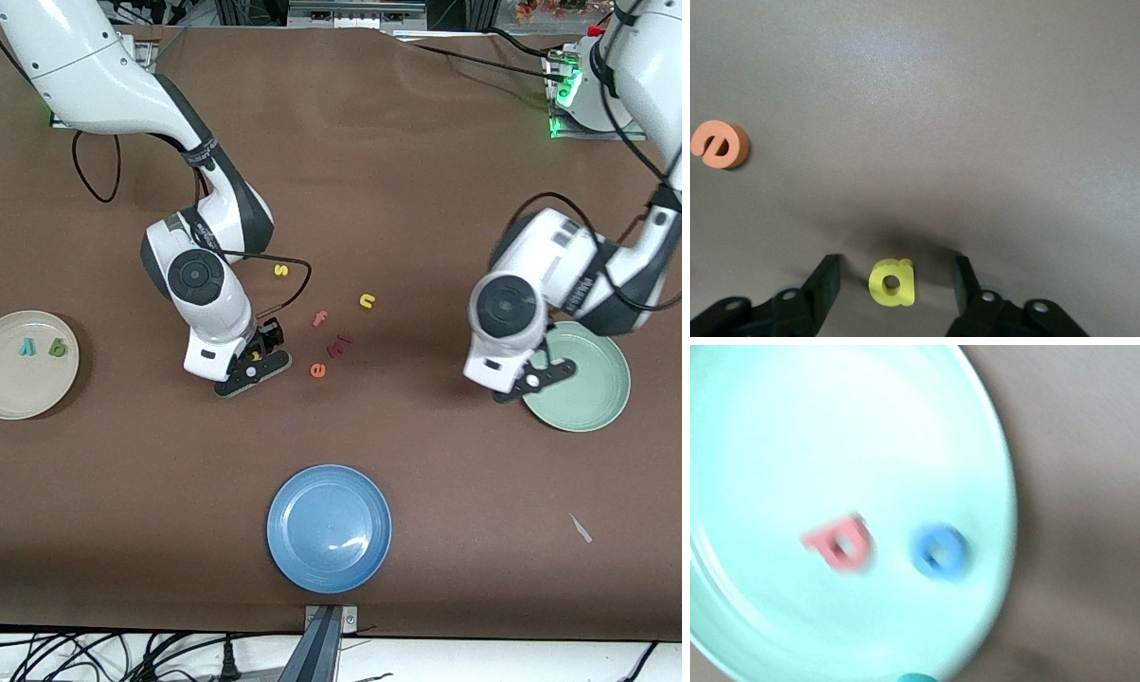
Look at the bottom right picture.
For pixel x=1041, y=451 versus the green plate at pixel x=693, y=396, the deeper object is the green plate at pixel x=693, y=396.
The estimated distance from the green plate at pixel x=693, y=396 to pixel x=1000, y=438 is 0.153 m.
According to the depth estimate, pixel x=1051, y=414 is 0.202 m from the camera.
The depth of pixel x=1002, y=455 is 0.188 m.
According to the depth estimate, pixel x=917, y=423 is 0.218 m from the camera.
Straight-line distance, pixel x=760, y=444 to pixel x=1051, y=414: 0.137 m.
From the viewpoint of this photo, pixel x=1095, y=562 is 0.204 m away.
